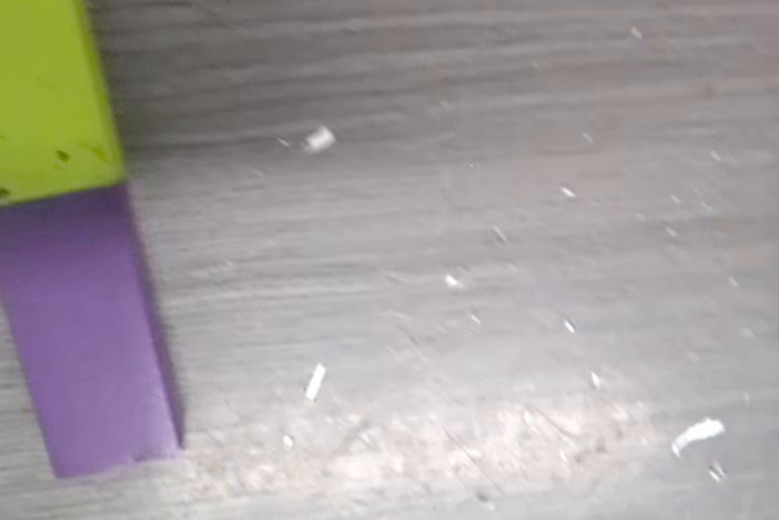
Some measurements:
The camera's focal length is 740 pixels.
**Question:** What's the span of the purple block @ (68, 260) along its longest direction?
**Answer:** 58 millimetres

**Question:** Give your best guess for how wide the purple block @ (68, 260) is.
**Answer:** 31 millimetres

